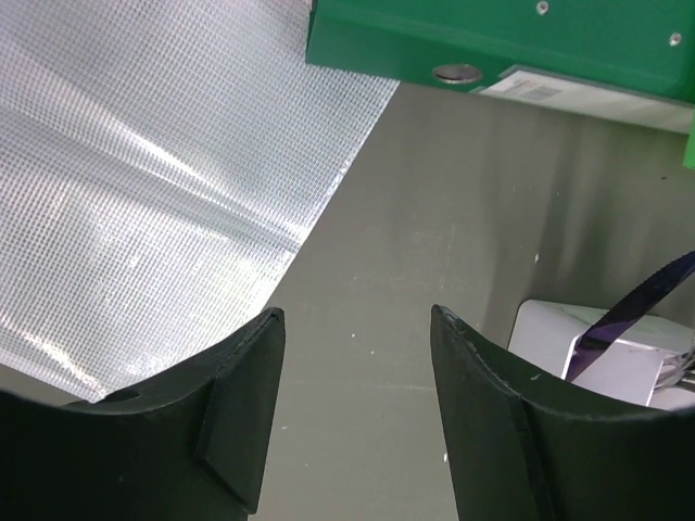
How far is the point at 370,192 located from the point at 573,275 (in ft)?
0.592

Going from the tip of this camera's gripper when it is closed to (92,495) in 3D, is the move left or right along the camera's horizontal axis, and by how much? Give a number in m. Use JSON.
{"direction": "left", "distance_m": 0.032}

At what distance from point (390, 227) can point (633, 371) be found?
0.619 ft

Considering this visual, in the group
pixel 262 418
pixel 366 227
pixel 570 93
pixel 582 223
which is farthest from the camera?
pixel 582 223

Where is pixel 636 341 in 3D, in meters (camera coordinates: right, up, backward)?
(0.183, -0.052, -0.270)

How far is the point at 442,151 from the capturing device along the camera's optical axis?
0.987ft

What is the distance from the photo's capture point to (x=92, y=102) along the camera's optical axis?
0.259 metres

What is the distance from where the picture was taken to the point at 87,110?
0.260 m

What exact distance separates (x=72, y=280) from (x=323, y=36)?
0.228 metres

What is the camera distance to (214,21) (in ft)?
0.848

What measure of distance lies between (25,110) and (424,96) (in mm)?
253

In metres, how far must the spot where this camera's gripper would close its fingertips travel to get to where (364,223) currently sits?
0.163

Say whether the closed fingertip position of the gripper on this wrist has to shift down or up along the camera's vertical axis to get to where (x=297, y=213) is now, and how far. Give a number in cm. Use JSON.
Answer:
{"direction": "up", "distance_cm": 5.2}

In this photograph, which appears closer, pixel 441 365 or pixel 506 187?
pixel 441 365

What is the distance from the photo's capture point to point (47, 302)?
0.285 metres

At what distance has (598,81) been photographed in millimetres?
234

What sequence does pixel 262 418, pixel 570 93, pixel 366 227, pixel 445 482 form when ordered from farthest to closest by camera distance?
pixel 445 482 > pixel 366 227 > pixel 570 93 > pixel 262 418

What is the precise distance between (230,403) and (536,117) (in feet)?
0.986

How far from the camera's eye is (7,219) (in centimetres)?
26.6

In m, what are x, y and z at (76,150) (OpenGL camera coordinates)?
(-0.175, 0.070, -0.266)

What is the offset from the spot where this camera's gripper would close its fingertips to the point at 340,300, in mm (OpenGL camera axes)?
(-10, -10, -167)

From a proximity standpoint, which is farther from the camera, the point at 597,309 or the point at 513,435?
the point at 597,309

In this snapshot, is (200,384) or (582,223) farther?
(582,223)

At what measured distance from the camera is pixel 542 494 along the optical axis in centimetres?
6.3

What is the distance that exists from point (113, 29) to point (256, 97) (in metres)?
0.091

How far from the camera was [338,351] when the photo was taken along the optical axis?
0.326 meters

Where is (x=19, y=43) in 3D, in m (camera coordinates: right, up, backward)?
(-0.196, 0.127, -0.246)
